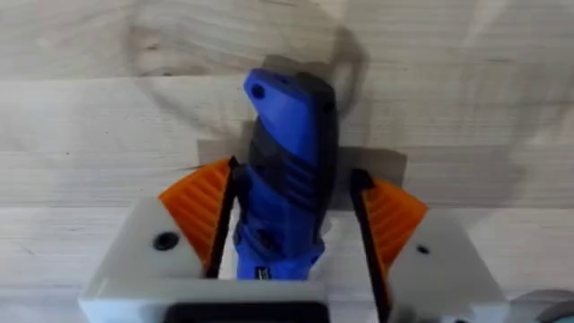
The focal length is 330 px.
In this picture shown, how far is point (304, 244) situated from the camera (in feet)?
0.669

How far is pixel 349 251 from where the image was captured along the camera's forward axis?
0.780 ft

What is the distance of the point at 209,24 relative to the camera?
0.166 metres

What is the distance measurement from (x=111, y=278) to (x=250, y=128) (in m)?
0.105

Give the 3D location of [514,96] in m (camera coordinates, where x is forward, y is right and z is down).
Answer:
(0.174, 0.118, -0.032)

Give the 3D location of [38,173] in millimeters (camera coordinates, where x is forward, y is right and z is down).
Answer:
(222, -171, 11)

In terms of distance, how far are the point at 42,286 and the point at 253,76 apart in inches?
10.82

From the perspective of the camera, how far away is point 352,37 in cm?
16.5

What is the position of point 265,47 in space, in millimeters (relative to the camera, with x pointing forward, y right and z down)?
(170, -13, -57)

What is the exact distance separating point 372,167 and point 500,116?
74 millimetres

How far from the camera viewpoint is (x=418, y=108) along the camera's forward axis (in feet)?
0.593

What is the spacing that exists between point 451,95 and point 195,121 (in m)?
0.145

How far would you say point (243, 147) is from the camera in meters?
0.201

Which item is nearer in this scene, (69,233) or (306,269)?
(306,269)

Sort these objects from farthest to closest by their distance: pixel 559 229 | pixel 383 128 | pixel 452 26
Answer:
1. pixel 559 229
2. pixel 383 128
3. pixel 452 26

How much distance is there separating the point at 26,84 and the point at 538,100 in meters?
0.286

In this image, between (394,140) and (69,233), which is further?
(69,233)

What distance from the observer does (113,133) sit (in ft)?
0.663

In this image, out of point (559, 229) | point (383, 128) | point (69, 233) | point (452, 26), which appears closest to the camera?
point (452, 26)

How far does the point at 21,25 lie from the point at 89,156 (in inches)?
3.16

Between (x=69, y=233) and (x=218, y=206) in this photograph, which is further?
(x=69, y=233)

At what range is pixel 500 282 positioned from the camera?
24.3cm

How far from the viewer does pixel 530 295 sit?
9.75 inches
